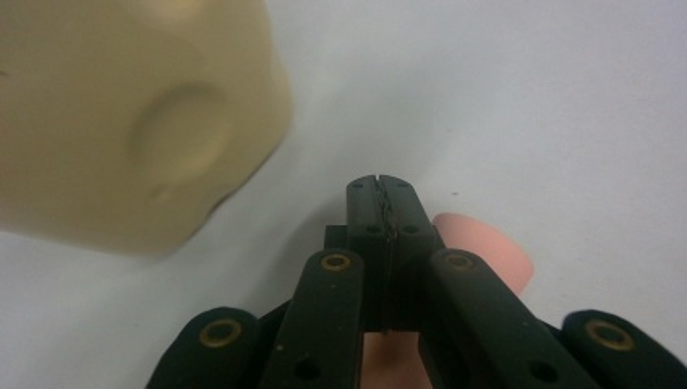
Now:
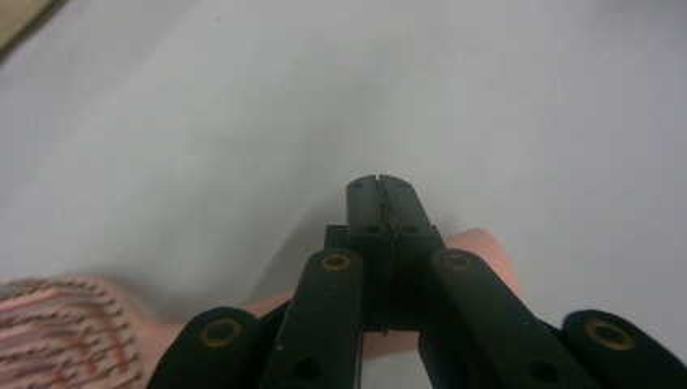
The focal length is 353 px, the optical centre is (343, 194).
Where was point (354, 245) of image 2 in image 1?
on the gripper
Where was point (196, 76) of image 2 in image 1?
hidden
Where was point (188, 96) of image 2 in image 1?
hidden
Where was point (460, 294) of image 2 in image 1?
on the gripper
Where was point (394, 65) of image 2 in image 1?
out of view
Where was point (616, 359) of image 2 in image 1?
on the gripper
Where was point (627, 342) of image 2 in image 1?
on the gripper
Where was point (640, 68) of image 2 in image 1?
out of view
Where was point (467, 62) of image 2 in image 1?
out of view
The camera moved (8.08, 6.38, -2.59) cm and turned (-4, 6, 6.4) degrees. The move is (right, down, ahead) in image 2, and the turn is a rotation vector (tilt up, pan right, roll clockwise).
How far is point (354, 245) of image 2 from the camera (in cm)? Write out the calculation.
Same point in image 1: it moves with the camera, so can't triangulate
Depth ≈ 8.0 cm
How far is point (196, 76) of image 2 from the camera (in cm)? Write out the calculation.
Same point in image 1: hidden, so can't triangulate
Depth ≈ 14.7 cm
